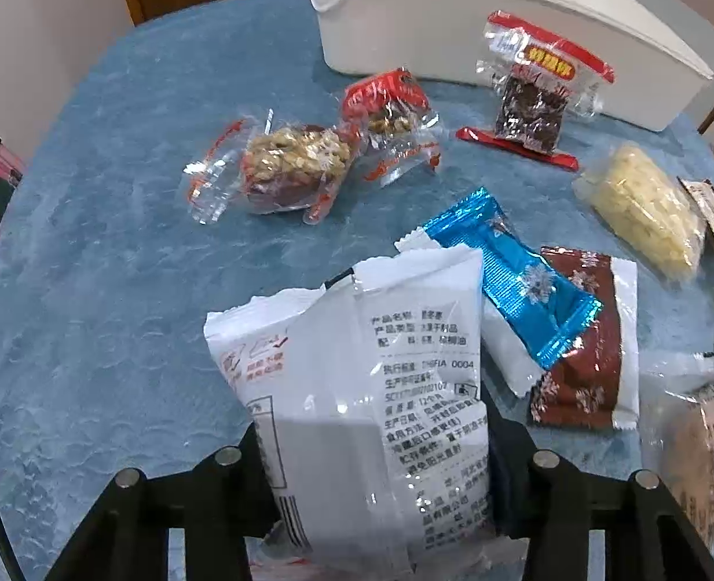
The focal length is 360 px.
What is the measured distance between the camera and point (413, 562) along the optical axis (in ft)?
0.224

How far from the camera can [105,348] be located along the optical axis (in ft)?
0.448

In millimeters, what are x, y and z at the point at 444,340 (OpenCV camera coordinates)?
(22, 13, 88)

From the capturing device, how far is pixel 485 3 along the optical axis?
14.5cm

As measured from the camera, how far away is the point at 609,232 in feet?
0.523

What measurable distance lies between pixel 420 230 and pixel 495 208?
3.5 centimetres

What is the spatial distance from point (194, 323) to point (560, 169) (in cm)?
21.1

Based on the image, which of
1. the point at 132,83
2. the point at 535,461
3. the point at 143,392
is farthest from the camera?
the point at 132,83

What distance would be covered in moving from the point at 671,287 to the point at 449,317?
0.164 m

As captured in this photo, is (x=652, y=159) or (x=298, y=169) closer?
(x=298, y=169)

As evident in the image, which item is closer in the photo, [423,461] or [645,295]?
[423,461]

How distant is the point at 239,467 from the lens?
0.077 m

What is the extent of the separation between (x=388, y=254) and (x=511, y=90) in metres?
0.122

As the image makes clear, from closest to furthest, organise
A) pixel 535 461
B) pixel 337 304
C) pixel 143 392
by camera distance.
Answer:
1. pixel 535 461
2. pixel 337 304
3. pixel 143 392

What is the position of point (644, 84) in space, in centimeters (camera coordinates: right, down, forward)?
(20.8, -15.6, 16.4)

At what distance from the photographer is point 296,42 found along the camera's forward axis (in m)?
0.238

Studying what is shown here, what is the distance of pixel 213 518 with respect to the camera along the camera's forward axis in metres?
0.057

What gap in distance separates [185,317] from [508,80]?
0.207 metres

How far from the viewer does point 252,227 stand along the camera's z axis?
6.33 inches

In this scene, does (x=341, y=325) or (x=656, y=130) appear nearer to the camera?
(x=341, y=325)

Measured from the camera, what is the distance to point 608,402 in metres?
0.111

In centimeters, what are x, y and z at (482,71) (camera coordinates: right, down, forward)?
(8.1, -14.7, 19.5)

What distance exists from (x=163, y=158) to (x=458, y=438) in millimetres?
213
